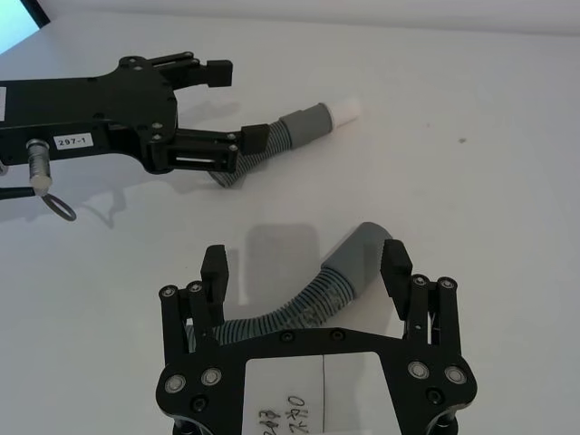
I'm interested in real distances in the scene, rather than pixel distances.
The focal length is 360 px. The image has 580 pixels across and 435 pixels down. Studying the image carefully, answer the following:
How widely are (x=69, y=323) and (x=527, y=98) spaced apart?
39.3 centimetres

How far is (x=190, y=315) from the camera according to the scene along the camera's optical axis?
0.15m

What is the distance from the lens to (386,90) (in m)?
0.34

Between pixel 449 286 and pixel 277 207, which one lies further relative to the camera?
pixel 277 207

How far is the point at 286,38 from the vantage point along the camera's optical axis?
414 millimetres

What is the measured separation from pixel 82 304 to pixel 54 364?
0.04m

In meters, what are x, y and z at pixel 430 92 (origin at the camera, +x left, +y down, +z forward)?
(-0.129, -0.117, 0.331)

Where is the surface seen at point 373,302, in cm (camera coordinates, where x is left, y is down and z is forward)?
(-5.0, 5.2, 21.6)

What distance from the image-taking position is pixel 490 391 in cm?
17.9

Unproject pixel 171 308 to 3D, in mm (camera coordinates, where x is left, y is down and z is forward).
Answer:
(48, 36, 142)

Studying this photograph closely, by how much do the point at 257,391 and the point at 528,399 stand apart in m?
0.15

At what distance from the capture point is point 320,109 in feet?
0.95

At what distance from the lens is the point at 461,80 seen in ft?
1.09

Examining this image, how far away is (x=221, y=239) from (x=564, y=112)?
28.8cm

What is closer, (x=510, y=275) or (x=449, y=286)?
(x=449, y=286)

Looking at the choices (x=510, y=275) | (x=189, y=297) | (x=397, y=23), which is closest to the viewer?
(x=189, y=297)

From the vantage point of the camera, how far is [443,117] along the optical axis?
0.31m

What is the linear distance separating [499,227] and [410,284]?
0.11 m

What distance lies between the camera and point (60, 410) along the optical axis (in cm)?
20.0

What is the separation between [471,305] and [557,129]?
171 millimetres

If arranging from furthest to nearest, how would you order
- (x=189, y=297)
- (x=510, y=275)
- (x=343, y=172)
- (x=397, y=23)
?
(x=397, y=23) > (x=343, y=172) > (x=510, y=275) > (x=189, y=297)

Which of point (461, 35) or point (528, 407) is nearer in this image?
point (528, 407)

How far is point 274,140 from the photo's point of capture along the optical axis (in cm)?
28.0
